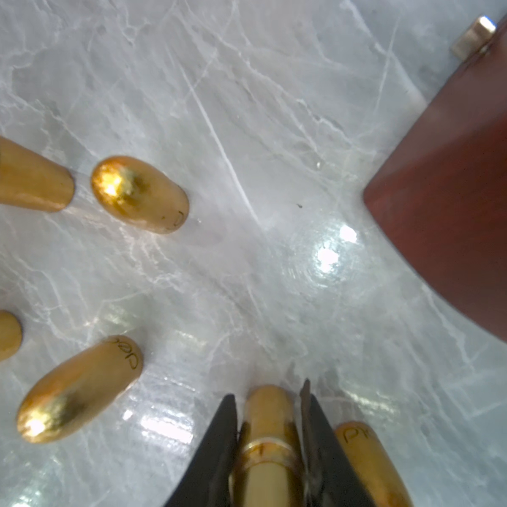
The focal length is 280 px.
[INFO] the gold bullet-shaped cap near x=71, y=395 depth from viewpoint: 75 mm
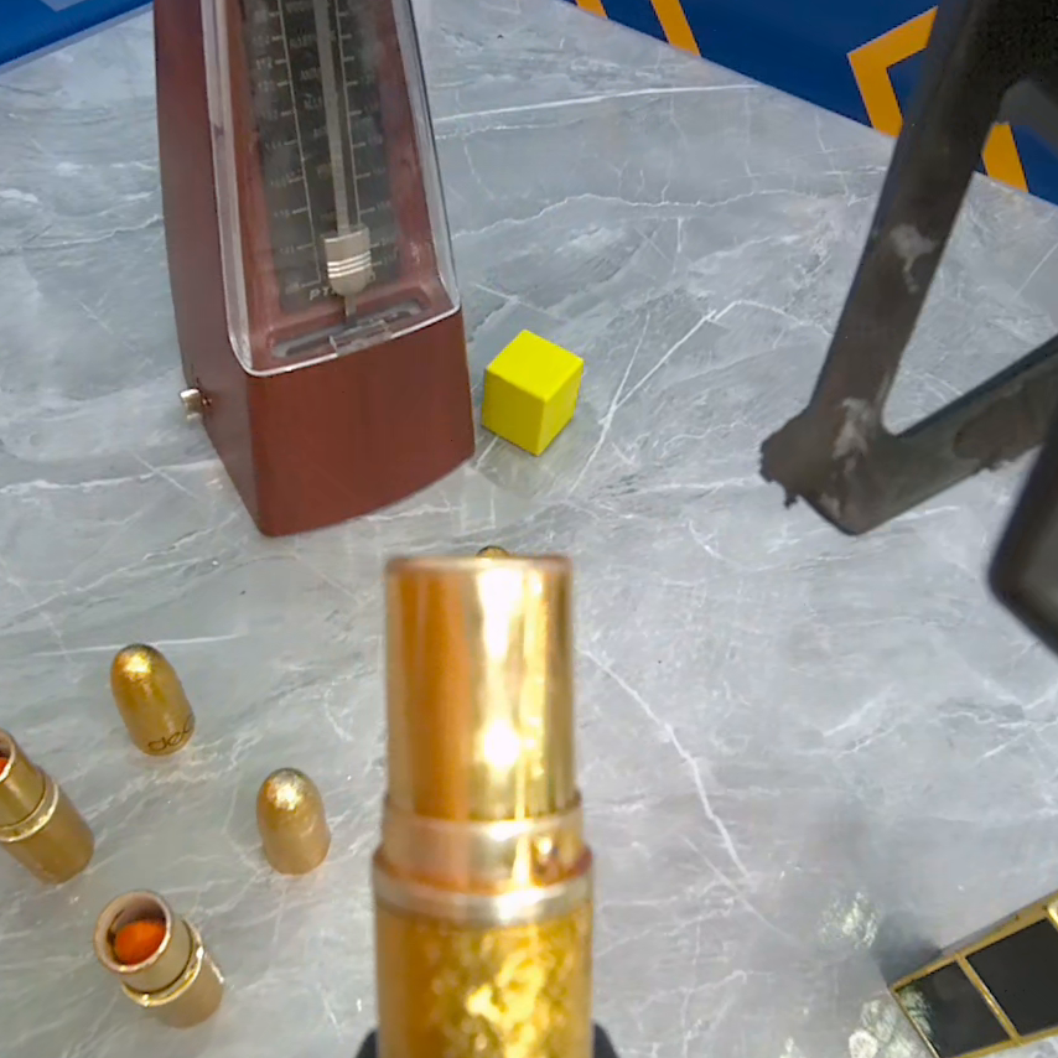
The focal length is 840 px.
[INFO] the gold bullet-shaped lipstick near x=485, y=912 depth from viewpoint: 66 mm
